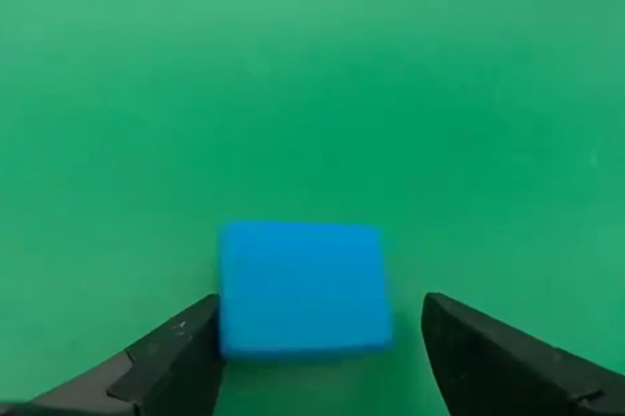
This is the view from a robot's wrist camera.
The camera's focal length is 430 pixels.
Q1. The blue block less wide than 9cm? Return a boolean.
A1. True

